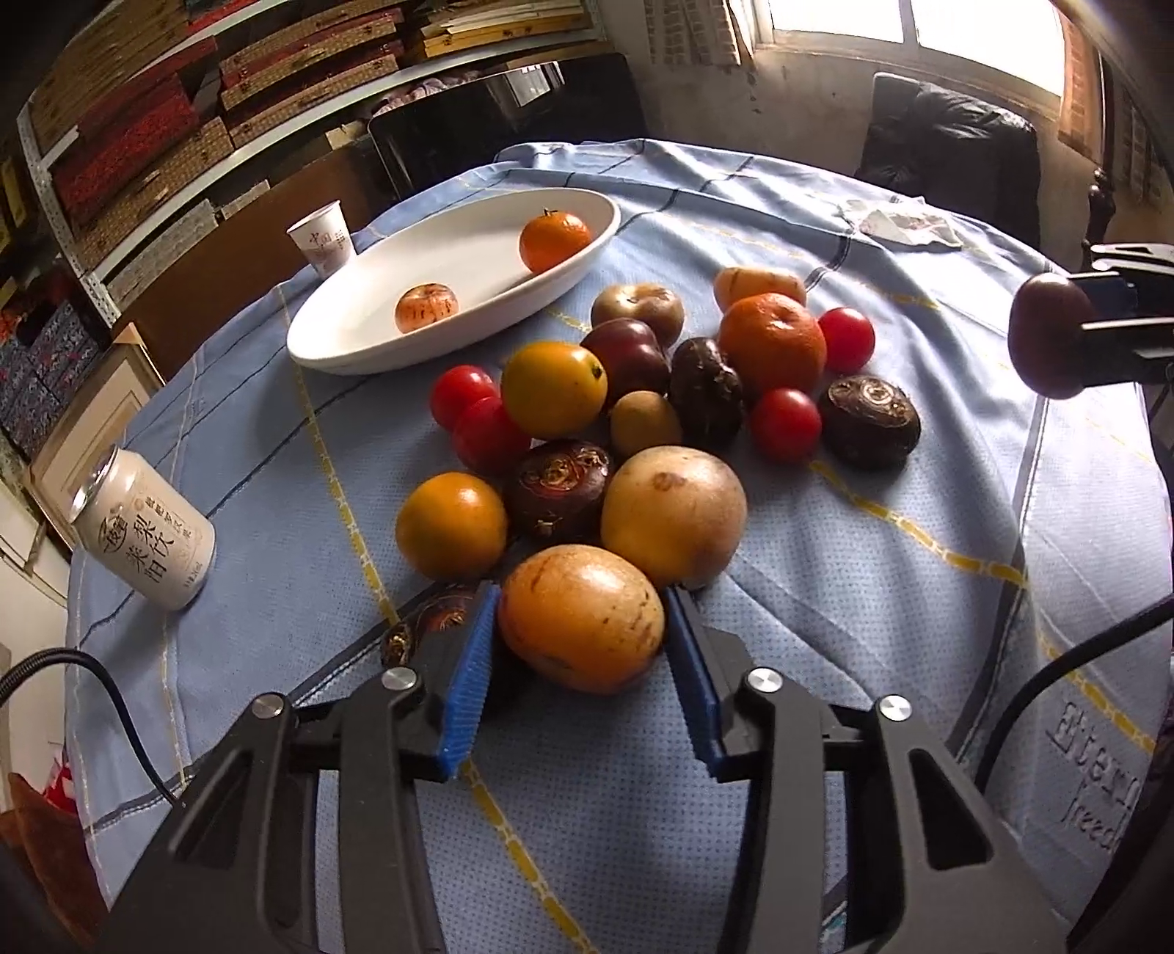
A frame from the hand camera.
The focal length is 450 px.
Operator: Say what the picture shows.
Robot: The picture shows a robot gripper at a group of colourful fruits and vegetables on a cloth-covered table, with a white dish behind them.
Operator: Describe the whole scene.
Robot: A table with a blue checked cloth holds a pile of mixed round produce in red, orange, yellow and dark brown, along with a white oval dish, a paper cup and a drink can. A black gripper with blue pads is at an orange-yellow fruit in front, and another gripper on the right holds a dark reddish item. Behind the table are shelves stacked with boxes, a black chair and a bright window.
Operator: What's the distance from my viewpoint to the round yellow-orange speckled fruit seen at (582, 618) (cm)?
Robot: 9.8 centimetres
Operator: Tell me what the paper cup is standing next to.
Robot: The paper cup is next to the white oval dish.
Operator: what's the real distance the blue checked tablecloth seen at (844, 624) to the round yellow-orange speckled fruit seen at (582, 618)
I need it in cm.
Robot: 7.9 centimetres
